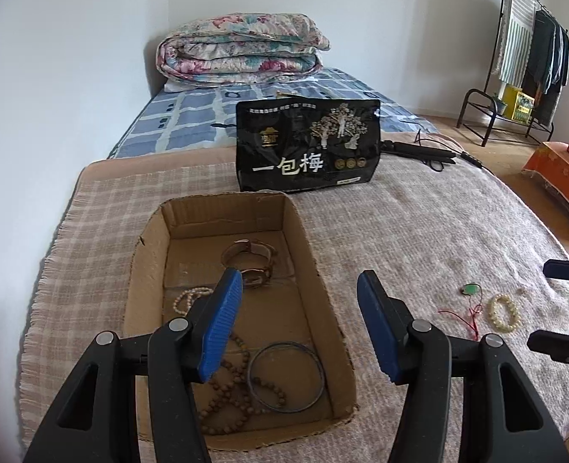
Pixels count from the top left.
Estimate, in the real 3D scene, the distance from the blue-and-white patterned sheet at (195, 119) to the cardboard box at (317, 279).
Roughly 64.8 cm in a straight line.
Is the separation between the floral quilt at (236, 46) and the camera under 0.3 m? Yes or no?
no
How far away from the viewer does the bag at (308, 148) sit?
The depth is 37.8 cm.
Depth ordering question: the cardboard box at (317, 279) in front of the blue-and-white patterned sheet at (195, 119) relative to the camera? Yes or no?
yes
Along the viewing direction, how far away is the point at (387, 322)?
8.1 cm.
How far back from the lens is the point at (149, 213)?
That's 36.5 cm.
